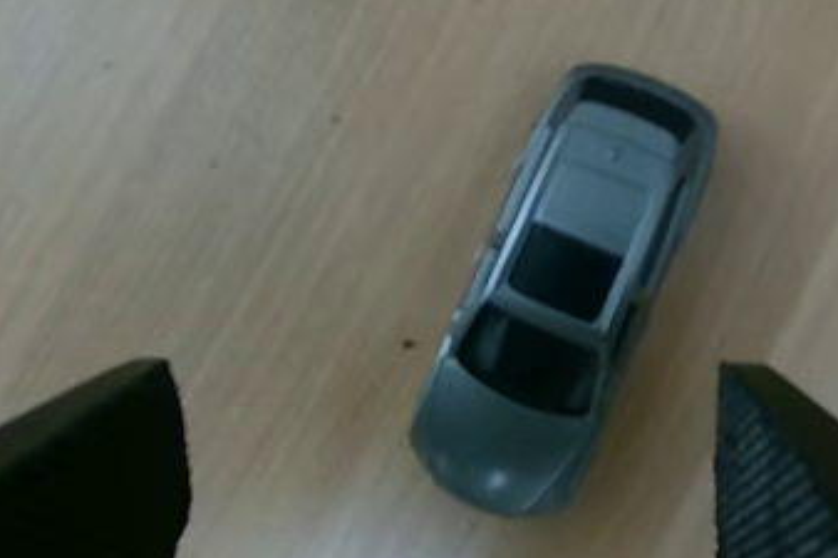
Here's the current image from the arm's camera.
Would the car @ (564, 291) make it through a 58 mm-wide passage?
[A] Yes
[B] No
A
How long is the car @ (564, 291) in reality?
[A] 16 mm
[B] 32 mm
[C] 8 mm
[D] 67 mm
D
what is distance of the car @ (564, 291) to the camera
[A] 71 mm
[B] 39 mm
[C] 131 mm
C
